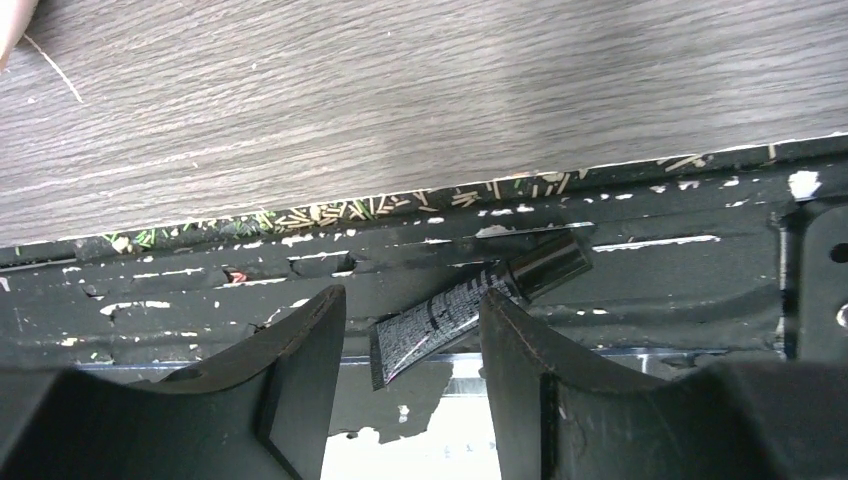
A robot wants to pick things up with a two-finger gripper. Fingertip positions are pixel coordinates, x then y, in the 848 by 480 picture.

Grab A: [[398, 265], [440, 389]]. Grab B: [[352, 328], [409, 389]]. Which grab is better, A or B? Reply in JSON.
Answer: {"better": "A", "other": "slips"}

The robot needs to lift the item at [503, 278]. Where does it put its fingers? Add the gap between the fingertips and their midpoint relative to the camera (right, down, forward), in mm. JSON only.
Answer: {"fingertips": [[434, 261], [494, 343]], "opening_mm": 41, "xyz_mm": [18, 23, 170]}

